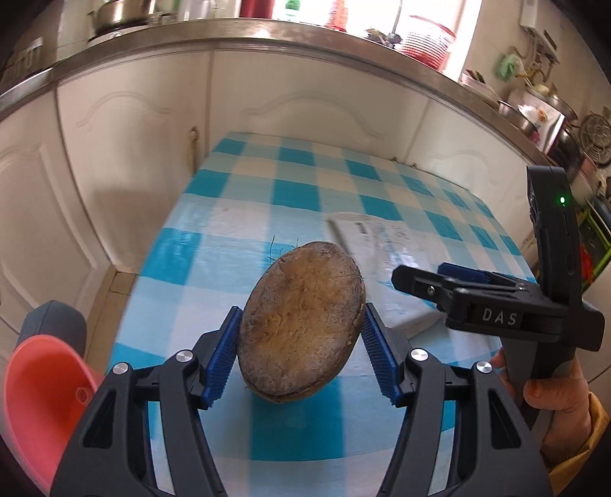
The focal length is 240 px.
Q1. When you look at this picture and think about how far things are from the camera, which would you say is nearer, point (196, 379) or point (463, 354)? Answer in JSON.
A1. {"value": "point (196, 379)"}

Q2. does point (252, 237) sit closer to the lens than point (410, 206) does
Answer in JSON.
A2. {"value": true}

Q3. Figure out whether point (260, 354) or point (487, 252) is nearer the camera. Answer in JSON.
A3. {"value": "point (260, 354)"}

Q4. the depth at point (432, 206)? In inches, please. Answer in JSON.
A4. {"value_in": 13.2}

